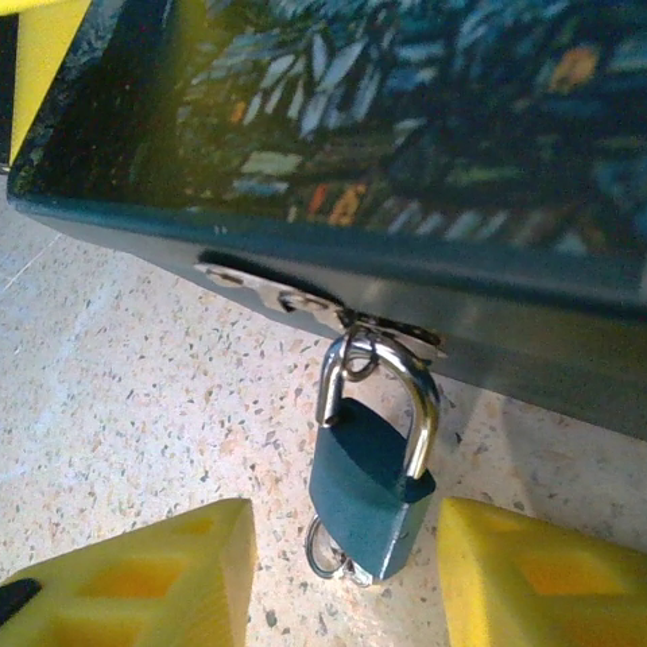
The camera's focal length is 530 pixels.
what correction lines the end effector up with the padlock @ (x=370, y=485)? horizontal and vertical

right by 0.4 cm; up by 1.0 cm

